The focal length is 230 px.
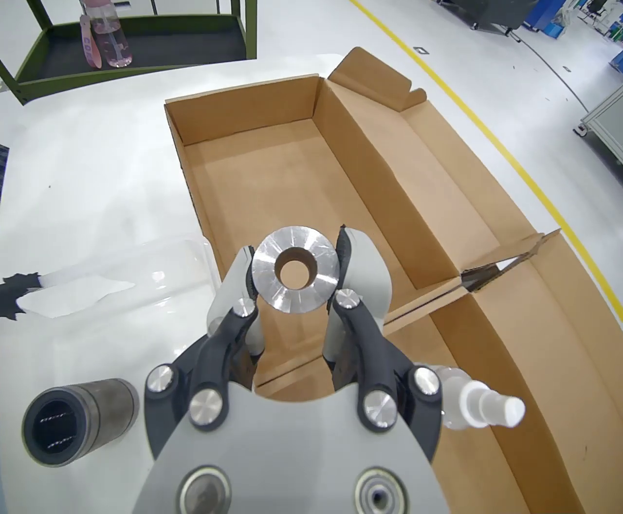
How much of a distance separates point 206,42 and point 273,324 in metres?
0.981

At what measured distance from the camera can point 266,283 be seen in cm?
10.9

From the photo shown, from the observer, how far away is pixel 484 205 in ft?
1.176

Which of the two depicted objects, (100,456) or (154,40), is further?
(154,40)

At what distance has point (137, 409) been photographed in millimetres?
208

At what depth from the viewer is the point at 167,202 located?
0.293 meters

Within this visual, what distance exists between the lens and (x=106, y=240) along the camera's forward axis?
0.266 meters

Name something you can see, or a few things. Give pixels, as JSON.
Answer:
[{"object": "metal ring", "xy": [291, 296]}]

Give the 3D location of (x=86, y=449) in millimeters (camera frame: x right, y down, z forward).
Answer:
(-145, 134, 143)

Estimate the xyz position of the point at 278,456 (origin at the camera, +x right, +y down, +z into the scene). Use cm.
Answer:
(-0.5, 4.5, 4.9)

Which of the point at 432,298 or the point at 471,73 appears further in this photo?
the point at 471,73

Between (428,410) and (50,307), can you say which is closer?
(428,410)

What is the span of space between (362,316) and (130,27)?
116.9cm

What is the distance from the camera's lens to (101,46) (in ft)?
2.037

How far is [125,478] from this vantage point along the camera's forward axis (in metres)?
0.186

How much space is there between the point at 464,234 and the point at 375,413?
292mm

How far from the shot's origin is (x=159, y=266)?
193 mm

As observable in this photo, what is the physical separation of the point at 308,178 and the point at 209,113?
6.08 inches
